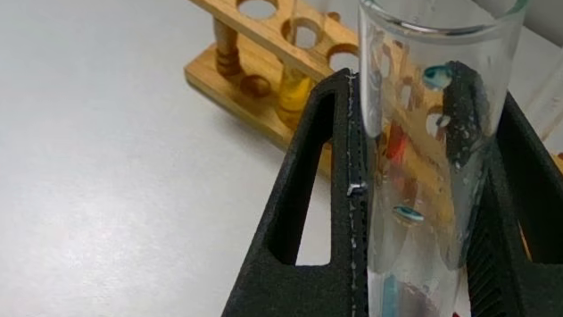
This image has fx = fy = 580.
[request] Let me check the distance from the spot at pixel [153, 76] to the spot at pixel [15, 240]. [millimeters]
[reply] 128
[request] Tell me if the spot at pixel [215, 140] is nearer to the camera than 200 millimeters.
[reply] No
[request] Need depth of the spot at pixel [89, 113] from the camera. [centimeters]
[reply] 36.8
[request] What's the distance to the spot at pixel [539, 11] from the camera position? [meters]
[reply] 0.432
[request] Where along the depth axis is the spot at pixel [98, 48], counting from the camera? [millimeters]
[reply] 396
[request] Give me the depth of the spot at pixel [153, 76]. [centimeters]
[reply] 38.8
